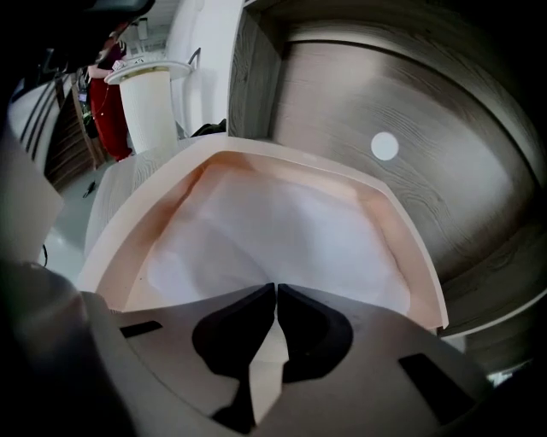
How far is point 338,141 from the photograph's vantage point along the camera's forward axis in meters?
0.239

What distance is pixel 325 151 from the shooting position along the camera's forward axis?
0.274 meters

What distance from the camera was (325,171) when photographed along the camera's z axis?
161 mm

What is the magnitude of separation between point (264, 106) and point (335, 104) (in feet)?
0.648

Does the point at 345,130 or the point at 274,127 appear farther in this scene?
the point at 274,127

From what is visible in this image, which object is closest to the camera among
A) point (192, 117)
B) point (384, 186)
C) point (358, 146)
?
point (384, 186)

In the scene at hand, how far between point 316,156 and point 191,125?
142.4 cm

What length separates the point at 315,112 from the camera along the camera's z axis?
24.0 centimetres

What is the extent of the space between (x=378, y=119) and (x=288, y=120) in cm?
22.4

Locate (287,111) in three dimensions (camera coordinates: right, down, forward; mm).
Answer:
(30, -290, 288)

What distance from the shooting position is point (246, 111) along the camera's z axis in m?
0.276

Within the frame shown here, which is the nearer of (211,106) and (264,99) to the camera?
(264,99)

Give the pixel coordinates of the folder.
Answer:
(408, 248)

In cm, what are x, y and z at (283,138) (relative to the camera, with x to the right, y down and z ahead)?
(2.0, -23.8, 34.5)

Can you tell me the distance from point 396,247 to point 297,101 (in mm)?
372

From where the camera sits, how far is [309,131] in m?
0.275

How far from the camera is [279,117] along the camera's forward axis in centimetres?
31.6

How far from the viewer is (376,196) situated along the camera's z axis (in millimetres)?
170
